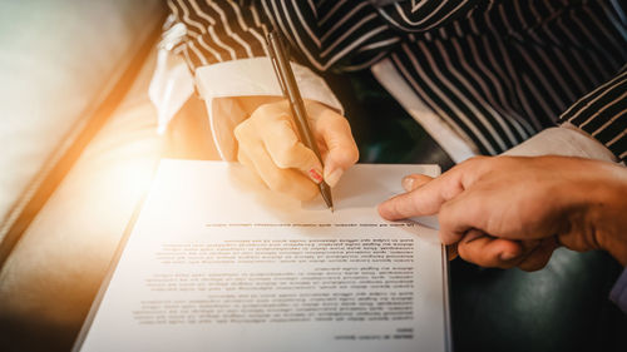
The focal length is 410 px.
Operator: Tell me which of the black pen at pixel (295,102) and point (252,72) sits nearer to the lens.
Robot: Pretty sure it's the black pen at pixel (295,102).
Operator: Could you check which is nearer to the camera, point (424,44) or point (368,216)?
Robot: Point (368,216), I think.
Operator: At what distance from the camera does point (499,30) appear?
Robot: Maybe 15.0 inches.
